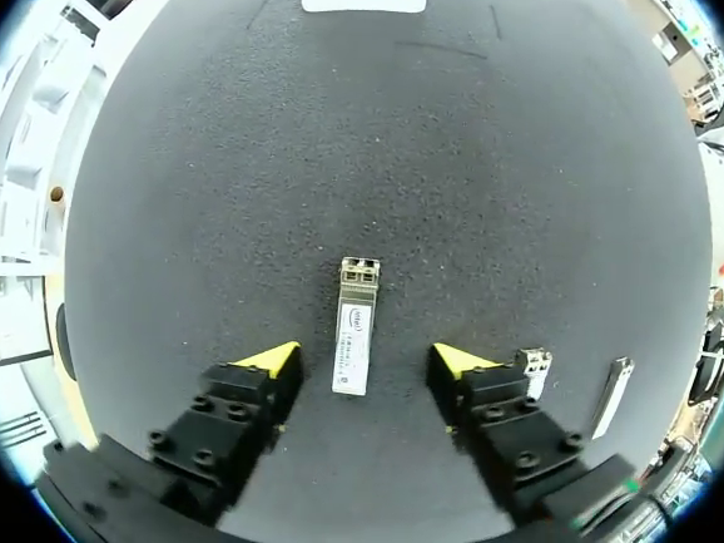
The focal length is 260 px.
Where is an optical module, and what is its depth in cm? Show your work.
Pixel: (355, 341)
Edges: (337, 325), (372, 327)
Size in pixels = √((372 - 337)² + (327 - 325)²) = 35 px
True size ≈ 1.4 cm
Distance from the camera = focal length · true size / size in pixels = 260 · 1.4 / 35 = 10.4 cm
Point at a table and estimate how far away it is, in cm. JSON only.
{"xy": [327, 128], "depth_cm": 11.2}
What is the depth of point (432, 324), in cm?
10.5
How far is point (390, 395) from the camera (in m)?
0.104
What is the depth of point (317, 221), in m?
0.110
